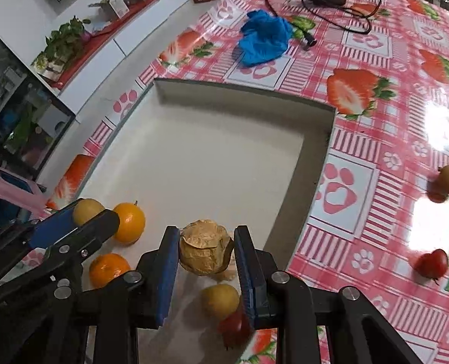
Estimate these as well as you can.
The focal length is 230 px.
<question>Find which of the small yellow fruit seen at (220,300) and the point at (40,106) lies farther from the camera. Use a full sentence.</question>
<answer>Ranking the small yellow fruit seen at (220,300) and the point at (40,106) by depth, the farther comes out as the point at (40,106).</answer>
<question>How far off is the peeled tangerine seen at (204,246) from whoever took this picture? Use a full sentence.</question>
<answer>The distance from the camera to the peeled tangerine seen at (204,246) is 108 mm.</answer>
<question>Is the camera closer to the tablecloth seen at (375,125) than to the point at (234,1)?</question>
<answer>yes</answer>
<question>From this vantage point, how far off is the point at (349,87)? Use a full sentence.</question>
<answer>The point at (349,87) lies at roughly 219 mm from the camera.</answer>
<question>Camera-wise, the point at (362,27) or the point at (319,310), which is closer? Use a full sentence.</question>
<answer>Between the point at (362,27) and the point at (319,310), the one more in the foreground is the point at (319,310).</answer>
